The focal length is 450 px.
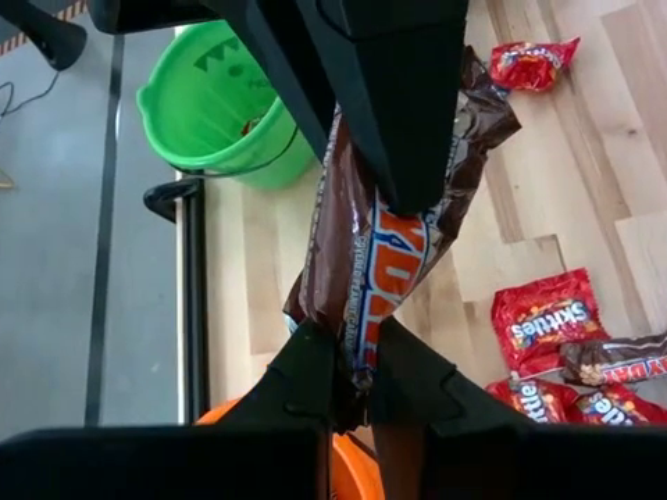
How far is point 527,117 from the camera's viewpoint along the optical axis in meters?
0.434

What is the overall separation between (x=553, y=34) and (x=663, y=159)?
16.0 centimetres

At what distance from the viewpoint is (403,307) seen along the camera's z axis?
42.8 cm

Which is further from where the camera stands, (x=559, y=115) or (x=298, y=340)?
(x=559, y=115)

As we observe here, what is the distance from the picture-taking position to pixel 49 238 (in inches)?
75.91

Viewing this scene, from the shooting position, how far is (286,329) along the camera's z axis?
18.24 inches

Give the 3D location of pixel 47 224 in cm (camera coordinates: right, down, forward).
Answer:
(-129.5, -11.7, 195.6)

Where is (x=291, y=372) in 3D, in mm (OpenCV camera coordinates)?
(-7, 20, 73)

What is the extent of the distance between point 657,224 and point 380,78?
0.383 meters

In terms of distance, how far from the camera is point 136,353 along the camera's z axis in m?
1.576

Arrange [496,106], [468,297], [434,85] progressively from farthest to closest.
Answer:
[468,297], [496,106], [434,85]

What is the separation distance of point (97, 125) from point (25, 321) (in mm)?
926

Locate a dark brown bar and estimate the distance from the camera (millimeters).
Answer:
(377, 264), 91 millimeters

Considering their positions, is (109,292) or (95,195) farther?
(95,195)

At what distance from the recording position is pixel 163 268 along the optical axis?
1.631 m

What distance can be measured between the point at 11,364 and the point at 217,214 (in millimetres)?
1835

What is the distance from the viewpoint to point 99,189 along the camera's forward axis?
74.25 inches

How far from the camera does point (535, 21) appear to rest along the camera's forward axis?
458 mm
